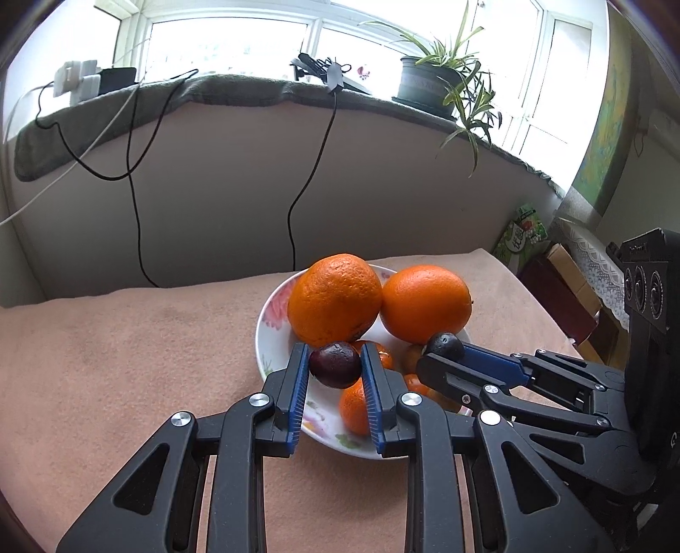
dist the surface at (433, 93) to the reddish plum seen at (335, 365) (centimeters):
51.5
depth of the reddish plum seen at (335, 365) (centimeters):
11.0
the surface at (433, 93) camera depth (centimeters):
37.7
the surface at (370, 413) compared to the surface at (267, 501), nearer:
surface at (370, 413)
